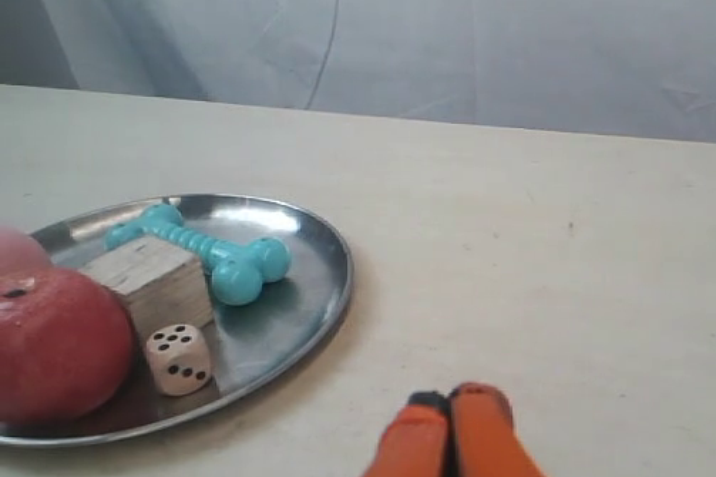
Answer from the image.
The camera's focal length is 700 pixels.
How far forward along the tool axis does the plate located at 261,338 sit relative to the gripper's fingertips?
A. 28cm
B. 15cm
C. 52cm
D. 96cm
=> A. 28cm
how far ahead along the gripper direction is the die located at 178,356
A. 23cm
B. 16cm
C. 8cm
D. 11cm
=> A. 23cm
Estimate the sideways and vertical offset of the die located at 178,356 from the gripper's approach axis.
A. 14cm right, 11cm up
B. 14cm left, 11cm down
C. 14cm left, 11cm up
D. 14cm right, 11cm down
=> B. 14cm left, 11cm down
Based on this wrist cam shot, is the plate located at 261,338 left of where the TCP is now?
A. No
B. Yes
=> B. Yes
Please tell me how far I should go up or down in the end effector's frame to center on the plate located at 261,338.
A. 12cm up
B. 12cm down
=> B. 12cm down
